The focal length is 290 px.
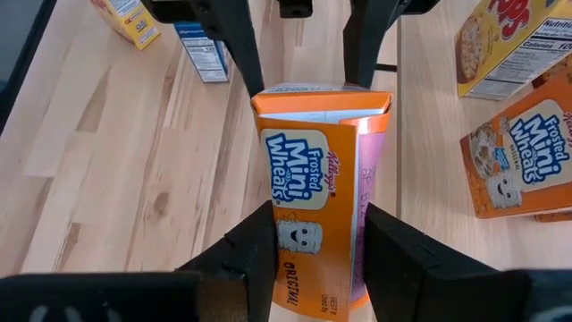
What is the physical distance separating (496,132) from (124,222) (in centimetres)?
42.2

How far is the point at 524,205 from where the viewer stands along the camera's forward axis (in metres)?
0.193

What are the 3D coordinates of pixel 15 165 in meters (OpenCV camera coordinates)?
(-0.385, 0.007, 0.401)

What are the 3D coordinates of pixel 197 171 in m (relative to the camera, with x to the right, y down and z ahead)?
(-0.131, 0.014, 0.404)

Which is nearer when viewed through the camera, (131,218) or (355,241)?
(355,241)

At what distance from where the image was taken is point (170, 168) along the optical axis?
404 millimetres

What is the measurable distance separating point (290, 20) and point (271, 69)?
3.92 inches

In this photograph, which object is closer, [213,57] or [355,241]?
[355,241]

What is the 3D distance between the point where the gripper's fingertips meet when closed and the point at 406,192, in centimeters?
16.6

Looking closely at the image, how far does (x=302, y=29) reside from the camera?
1.554 ft

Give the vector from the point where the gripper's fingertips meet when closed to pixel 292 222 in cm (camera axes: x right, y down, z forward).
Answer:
(-1.0, 0.0, -2.1)

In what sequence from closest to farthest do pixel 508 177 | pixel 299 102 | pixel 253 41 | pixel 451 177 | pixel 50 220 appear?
1. pixel 299 102
2. pixel 253 41
3. pixel 508 177
4. pixel 451 177
5. pixel 50 220

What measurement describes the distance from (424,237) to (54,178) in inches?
19.13

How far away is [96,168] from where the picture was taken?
40.2cm

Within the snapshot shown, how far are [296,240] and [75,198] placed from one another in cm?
42.1

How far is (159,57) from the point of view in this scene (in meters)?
0.455

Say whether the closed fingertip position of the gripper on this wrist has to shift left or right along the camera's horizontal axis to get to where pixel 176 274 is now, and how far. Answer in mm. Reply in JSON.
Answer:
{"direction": "left", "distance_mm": 25}

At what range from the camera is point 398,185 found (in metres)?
0.256

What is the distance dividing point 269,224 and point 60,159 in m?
0.453

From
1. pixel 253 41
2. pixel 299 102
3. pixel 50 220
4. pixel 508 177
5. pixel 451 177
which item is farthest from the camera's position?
pixel 50 220

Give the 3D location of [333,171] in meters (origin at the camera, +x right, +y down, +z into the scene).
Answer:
(0.012, 0.003, 0.081)

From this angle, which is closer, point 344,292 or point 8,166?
point 344,292

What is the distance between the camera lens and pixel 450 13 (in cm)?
30.5

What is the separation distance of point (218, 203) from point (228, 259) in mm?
341

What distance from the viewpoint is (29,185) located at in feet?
1.292

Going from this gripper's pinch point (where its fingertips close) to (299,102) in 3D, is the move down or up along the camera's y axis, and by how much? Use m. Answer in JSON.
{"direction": "up", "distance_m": 0.035}

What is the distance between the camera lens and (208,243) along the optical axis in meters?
0.376
